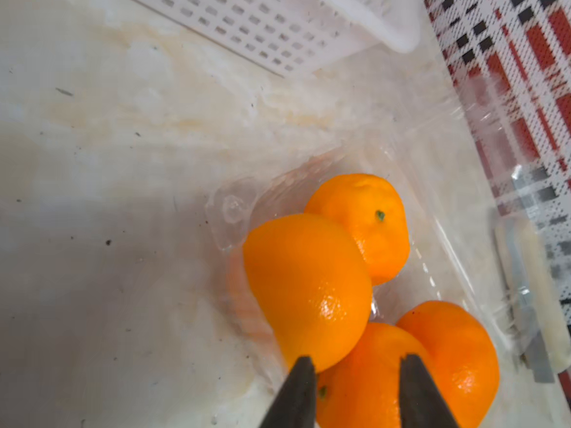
1. Estimate the distance between the camera and the point at <345, 259>. I need it in cm. Round it.
16
2. So how far away from us is the point at <92, 102> in this picture, in cm? Round it.
19
3. What is the depth value of the point at <500, 303>, in cm? Round it.
36
4. Distance from camera: which is greater, the point at <197, 167> or the point at <205, 369>?
point at <197, 167>
